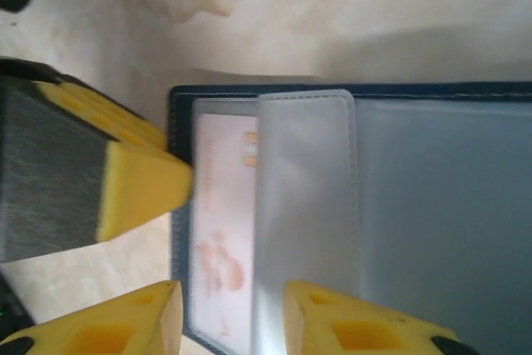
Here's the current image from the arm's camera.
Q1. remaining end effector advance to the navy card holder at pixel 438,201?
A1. 0.9cm or so.

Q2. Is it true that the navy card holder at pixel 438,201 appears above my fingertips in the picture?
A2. Yes.

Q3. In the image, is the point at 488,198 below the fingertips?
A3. No.

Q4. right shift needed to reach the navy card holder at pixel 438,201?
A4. Yes

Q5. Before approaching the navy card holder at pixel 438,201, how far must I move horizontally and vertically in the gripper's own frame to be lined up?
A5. It's 5.1cm right and 2.2cm up.

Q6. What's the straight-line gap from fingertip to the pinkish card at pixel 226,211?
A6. Around 4.6cm to the pinkish card at pixel 226,211.

